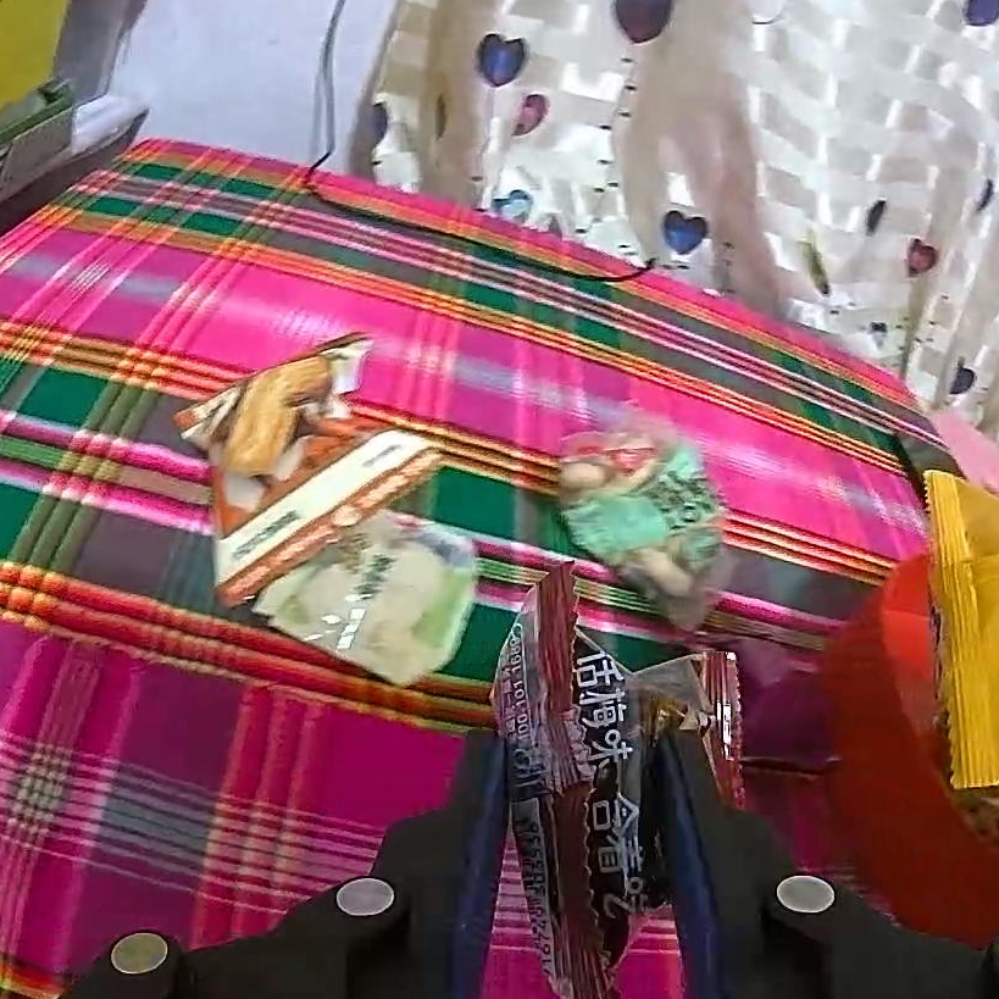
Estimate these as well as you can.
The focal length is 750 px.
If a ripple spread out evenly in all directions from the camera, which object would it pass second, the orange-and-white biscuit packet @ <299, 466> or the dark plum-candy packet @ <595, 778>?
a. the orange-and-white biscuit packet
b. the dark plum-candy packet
a.
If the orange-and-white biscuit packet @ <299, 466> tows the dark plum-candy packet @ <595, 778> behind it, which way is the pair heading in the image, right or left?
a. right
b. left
b.
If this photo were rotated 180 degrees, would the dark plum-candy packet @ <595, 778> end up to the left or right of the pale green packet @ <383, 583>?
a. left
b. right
a.
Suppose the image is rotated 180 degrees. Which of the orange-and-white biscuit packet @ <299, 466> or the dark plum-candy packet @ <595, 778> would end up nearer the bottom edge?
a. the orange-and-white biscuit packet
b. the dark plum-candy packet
a.
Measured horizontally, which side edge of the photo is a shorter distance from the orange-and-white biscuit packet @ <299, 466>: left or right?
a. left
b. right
a.
